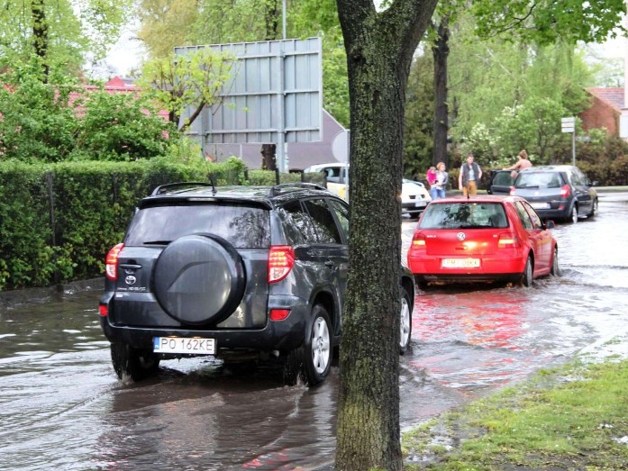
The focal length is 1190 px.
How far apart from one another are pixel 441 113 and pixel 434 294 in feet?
94.9

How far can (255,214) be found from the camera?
33.1 feet

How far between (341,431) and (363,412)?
0.17 meters

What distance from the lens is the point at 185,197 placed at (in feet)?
33.4

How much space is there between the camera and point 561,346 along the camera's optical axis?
12590mm

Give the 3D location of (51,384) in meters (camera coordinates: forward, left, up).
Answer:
(10.51, 2.30, -1.30)

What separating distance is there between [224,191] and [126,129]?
1309cm

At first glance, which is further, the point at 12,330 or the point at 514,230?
the point at 514,230

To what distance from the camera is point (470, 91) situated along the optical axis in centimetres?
7022

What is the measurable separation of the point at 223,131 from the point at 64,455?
77.9ft

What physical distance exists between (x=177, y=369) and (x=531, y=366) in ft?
11.0

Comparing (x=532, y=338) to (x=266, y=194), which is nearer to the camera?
(x=266, y=194)

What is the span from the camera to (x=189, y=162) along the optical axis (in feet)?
77.1

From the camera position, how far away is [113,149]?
2309cm

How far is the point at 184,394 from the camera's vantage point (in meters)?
9.95

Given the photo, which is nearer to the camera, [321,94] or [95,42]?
[321,94]

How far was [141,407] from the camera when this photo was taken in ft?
30.7

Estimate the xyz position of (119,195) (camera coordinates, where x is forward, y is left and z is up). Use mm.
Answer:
(19589, 3185, 649)

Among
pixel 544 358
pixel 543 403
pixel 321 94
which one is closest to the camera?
pixel 543 403

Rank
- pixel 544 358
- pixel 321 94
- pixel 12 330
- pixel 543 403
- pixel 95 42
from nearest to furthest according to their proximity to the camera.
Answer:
pixel 543 403 < pixel 544 358 < pixel 12 330 < pixel 321 94 < pixel 95 42

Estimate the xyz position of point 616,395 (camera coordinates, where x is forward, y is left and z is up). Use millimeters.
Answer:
(9041, -2307, -1222)

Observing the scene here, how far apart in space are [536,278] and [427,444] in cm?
1235

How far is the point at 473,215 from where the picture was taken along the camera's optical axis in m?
18.4
